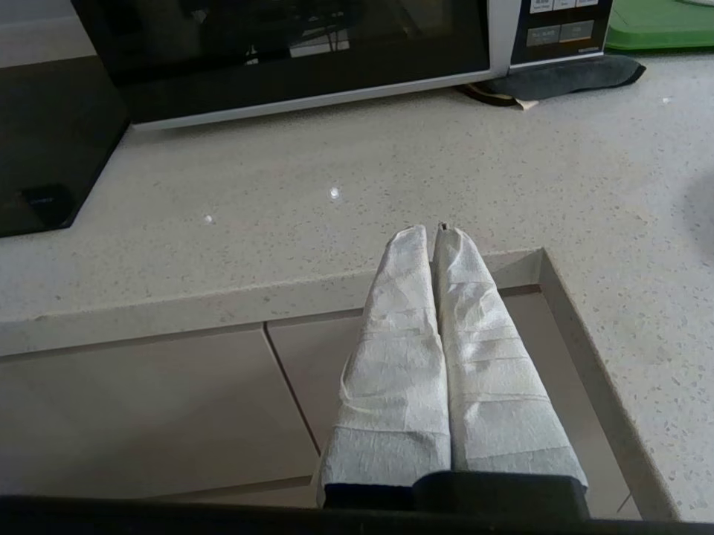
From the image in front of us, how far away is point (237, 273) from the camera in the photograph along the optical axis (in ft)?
1.134

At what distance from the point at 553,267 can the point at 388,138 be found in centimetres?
20.6

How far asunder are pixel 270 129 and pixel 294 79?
2.08 inches

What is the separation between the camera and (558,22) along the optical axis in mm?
422

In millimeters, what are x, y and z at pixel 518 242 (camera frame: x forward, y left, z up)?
(327, -112, 17)

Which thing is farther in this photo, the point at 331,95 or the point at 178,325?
the point at 331,95

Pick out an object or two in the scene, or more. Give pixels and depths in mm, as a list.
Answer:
- microwave (291, 53): 433 mm

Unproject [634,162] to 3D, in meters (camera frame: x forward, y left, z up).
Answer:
(0.365, -0.219, 0.083)

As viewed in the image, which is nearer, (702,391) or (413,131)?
(702,391)

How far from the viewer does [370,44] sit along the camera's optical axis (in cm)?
43.3

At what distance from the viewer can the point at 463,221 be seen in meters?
0.352

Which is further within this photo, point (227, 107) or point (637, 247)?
point (227, 107)

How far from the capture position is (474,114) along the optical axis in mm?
449

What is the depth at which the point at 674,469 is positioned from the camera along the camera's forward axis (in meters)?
0.215

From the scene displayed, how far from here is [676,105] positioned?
0.413 m

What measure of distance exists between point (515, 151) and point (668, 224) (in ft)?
0.437

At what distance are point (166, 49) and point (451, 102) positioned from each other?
0.864 feet

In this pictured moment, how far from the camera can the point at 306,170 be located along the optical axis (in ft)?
1.380
